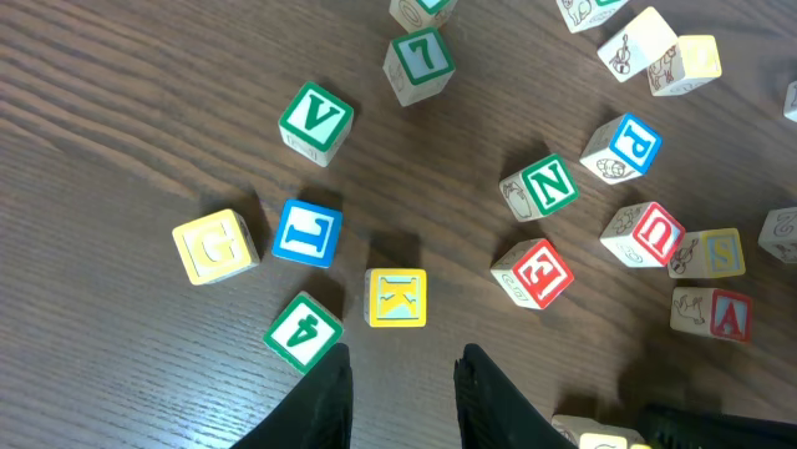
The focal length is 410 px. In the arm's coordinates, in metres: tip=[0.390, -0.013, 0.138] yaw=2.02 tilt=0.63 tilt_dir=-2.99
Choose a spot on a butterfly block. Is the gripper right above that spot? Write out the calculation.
Butterfly block: at (305, 331)
Where the gripper would land: (347, 318)
Gap right in the picture ≈ -0.023 m
Gap up in the picture ≈ -0.004 m
Picture right, in the arm's axes = (cos(yaw), sin(yaw)) = (cos(2.02), sin(2.02)) = (-0.434, 0.901)
Picture up, in the arm's axes = (-sin(yaw), cos(yaw)) = (-0.901, -0.434)
Move = gap right × picture right + gap up × picture up = -0.023 × (-0.434, 0.901) + (-0.004) × (-0.901, -0.434) = (0.014, -0.019) m
Target = tip + move = (0.390, -0.013) + (0.014, -0.019) = (0.404, -0.032) m
Length of the move = √(0.014² + (-0.019)²) = 0.024 m
Lined up (within 0.02 m)? 0.024 ≥ 0.02, so no
